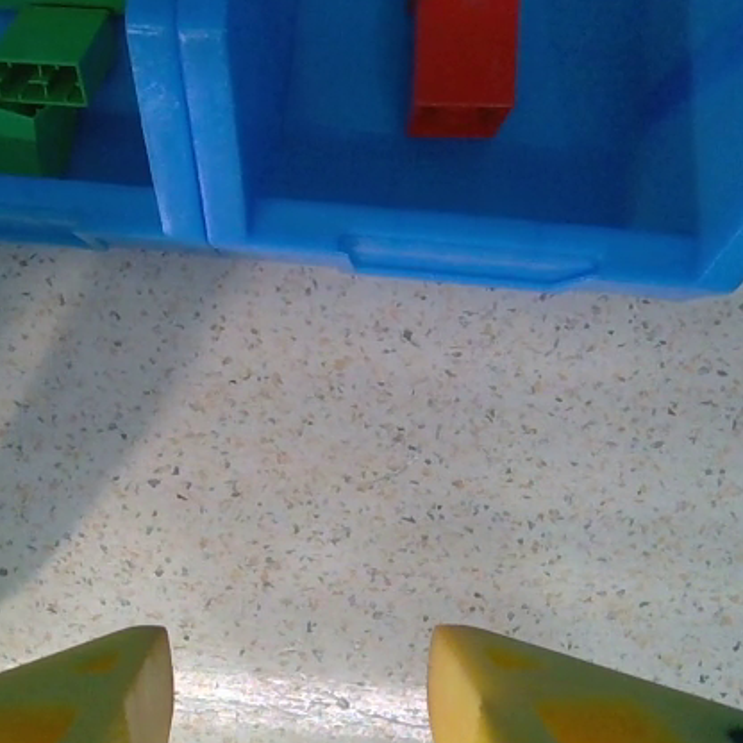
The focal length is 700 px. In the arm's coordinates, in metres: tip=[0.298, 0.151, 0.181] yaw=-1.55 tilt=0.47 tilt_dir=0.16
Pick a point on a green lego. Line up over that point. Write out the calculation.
Green lego: at (54, 56)
Spot straight below the gripper: (327, 495)
Offset right in the image: about -0.086 m
Offset up in the image: about 0.149 m
Image right, in the arm's axes = (cos(yaw), sin(yaw)) = (cos(-1.55), sin(-1.55)) = (0.021, -1.000)
Image up, in the arm's axes = (-sin(yaw), cos(yaw)) = (1.000, 0.021)
Move = offset right * image right + offset up * image up = -0.086 * (0.021, -1.000) + 0.149 * (1.000, 0.021) = (0.147, 0.089) m
New position = tip + move = (0.298, 0.151) + (0.147, 0.089) = (0.445, 0.240) m
Distance to move = sqrt(0.147^2 + 0.089^2) = 0.172 m
Lined up to begin with (within 0.02 m)? 0.172 >= 0.02, so no
